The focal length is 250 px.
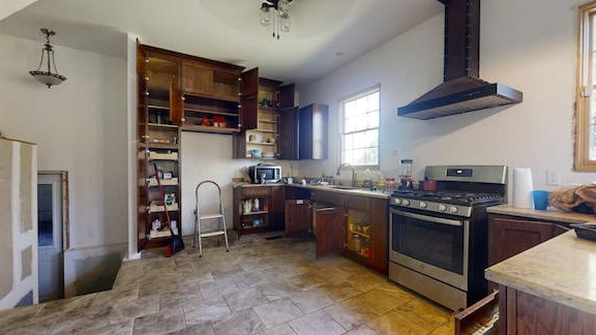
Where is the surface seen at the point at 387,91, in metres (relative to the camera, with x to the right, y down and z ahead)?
(1.21, -1.02, 3.31)

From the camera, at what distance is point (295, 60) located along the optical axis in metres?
3.92

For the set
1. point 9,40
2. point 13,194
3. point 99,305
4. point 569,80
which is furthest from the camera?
point 9,40

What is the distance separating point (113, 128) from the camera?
3960 mm

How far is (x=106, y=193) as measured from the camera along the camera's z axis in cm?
393

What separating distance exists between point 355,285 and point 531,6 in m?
2.89

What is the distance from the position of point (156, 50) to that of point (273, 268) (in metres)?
3.40

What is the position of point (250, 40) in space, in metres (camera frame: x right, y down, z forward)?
(-0.61, -1.68, 3.34)

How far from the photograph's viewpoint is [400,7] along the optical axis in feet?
8.46

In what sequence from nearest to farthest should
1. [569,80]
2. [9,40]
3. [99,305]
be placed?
[569,80]
[99,305]
[9,40]

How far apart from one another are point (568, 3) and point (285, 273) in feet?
11.1

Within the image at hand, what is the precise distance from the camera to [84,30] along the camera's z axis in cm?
321

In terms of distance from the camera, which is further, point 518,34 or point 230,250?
point 230,250

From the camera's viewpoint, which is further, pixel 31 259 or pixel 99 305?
pixel 31 259

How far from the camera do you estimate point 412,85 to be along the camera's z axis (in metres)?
2.98

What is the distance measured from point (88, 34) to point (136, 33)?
0.63 m

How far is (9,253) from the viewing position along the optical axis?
2.49 meters

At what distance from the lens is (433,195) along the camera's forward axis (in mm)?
2185

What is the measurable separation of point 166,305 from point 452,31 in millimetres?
3622

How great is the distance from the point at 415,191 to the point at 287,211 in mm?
1935

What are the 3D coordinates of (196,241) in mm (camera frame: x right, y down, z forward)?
(-1612, 1181, 4030)

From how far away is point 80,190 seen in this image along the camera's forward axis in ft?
12.4

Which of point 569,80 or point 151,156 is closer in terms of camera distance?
point 569,80
